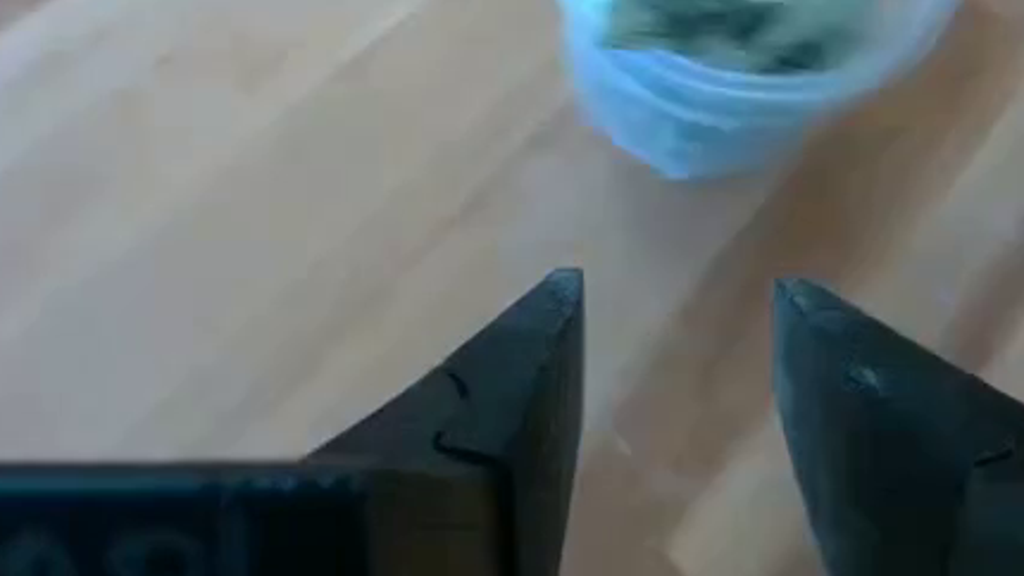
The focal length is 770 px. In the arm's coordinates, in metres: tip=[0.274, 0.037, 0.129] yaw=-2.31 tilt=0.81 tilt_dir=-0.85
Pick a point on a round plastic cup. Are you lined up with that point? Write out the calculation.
Round plastic cup: pixel (710, 122)
Where the gripper would land if lowered vertically: (600, 441)
Gap right in the image ≈ 0.019 m
Gap up in the image ≈ 0.066 m
Image right, in the arm's axes = (cos(yaw), sin(yaw)) = (cos(-2.31), sin(-2.31)) = (-0.674, -0.739)
Image up, in the arm's axes = (-sin(yaw), cos(yaw)) = (0.739, -0.674)
Move = gap right · image right + gap up · image up = 0.019 · (-0.674, -0.739) + 0.066 · (0.739, -0.674) = (0.036, -0.059) m
New position = tip + move = (0.274, 0.037) + (0.036, -0.059) = (0.310, -0.022) m
Distance to move = √(0.036² + (-0.059)²) = 0.069 m
Lined up (within 0.02 m)? 0.069 ≥ 0.02, so no
